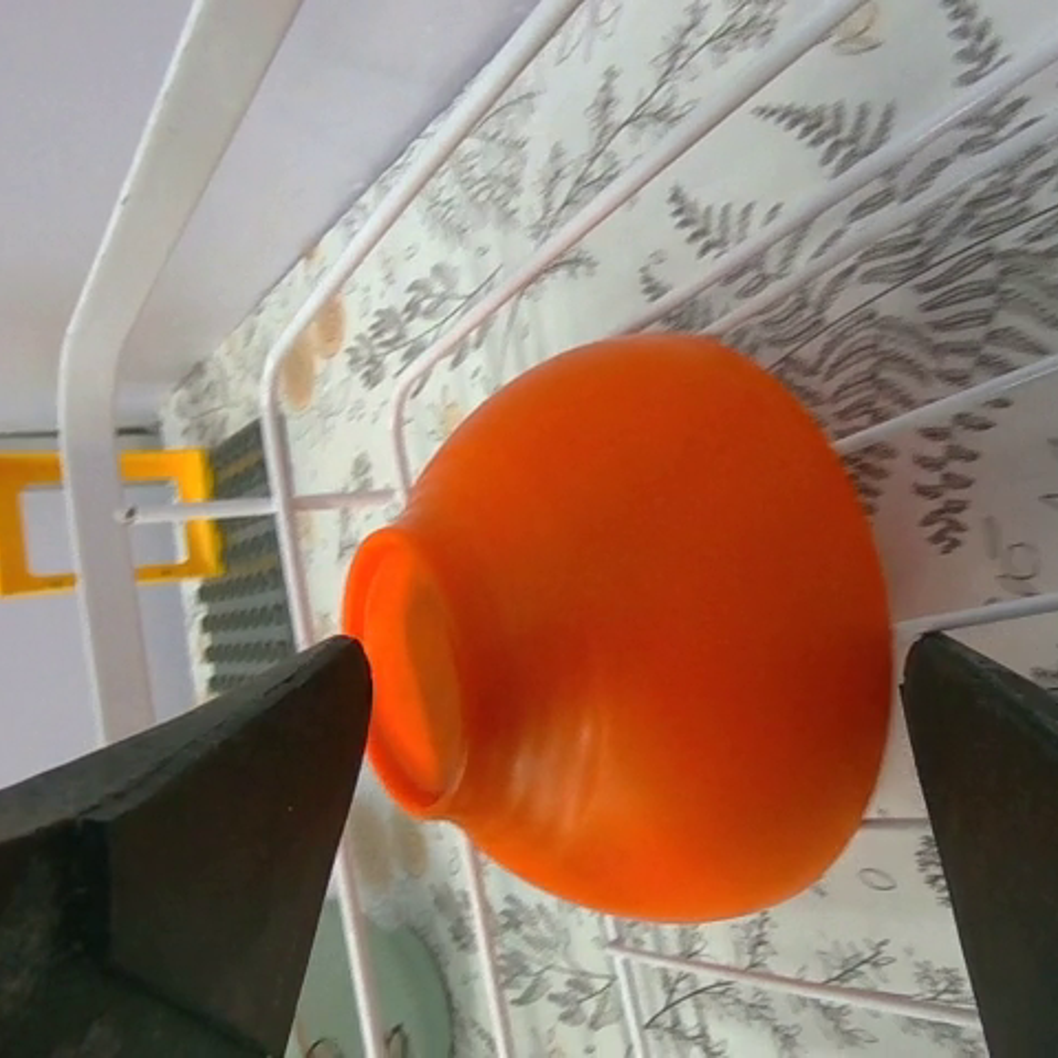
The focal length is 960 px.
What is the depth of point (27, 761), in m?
0.57
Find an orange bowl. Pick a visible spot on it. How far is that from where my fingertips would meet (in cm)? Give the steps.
Where the fingertips would meet: at (636, 657), depth: about 14.9 cm
Orange bowl: at (616, 618), depth: about 13.8 cm
Forward = object depth - fingertip depth = 13.8 - 14.9 = -1.1 cm
Right of the fingertips: about -0.3 cm
Down from the fingertips: about -0.7 cm
Straight-line distance = sqrt(forward^2 + right^2 + down^2) = sqrt((-1.1)^2 + (-0.3)^2 + (-0.7)^2) = 1.3 cm
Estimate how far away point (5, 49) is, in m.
0.23
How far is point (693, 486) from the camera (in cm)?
14.5
